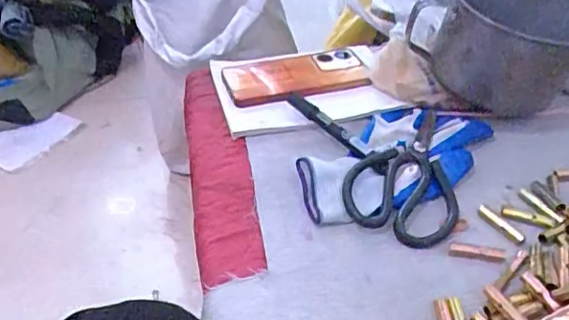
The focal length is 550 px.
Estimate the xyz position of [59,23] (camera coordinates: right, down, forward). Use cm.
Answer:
(-46.8, -28.5, 115.4)

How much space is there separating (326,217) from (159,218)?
690mm

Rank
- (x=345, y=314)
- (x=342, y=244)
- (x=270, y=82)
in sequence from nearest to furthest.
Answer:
(x=345, y=314) < (x=342, y=244) < (x=270, y=82)

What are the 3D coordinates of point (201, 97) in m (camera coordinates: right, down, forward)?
(-0.089, -0.068, 0.597)

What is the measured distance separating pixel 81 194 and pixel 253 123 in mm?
750

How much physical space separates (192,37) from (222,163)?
0.646 meters

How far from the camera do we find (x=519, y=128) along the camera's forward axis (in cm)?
53.6

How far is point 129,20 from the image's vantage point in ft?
3.839

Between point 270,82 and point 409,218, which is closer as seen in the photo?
point 409,218

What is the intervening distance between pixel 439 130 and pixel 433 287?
0.168 meters

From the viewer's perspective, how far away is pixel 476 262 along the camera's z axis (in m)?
0.428

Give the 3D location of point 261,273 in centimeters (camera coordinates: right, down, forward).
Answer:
(-1.8, 8.7, 42.5)

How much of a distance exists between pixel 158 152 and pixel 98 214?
0.603 feet

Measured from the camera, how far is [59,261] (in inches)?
43.32

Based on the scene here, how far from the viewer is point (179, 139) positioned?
1082mm

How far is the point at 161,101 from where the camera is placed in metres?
1.140

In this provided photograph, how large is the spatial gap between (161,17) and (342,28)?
14.48 inches

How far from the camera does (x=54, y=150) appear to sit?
1.194 meters

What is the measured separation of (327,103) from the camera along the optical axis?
575mm

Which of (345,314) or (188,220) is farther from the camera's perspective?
(188,220)

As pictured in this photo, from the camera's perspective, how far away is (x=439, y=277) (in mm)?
424

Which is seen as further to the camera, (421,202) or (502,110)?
(502,110)

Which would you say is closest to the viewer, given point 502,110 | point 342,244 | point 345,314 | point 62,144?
point 345,314
